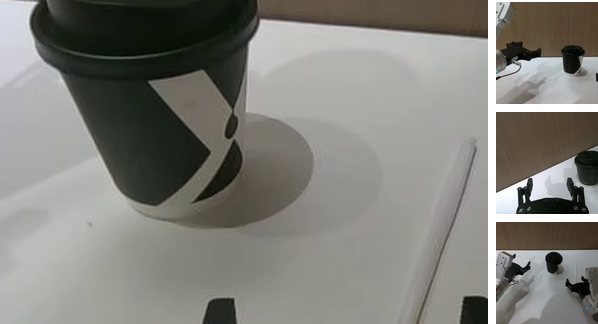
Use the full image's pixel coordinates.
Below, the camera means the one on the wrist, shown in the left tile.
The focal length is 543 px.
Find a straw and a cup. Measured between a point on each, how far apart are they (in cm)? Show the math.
Straw: pixel (425, 269), depth: about 23.1 cm
Cup: pixel (118, 127), depth: about 20.2 cm
Offset in the image plane: about 13.3 cm
Depth offset = 23.1 - 20.2 = 2.9 cm
Total distance = sqrt(offset in the image plane^2 + depth offset^2) = sqrt(13.3^2 + 2.9^2) = 13.6 cm
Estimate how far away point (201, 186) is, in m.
0.237
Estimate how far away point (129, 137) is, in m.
0.205
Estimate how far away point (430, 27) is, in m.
0.382
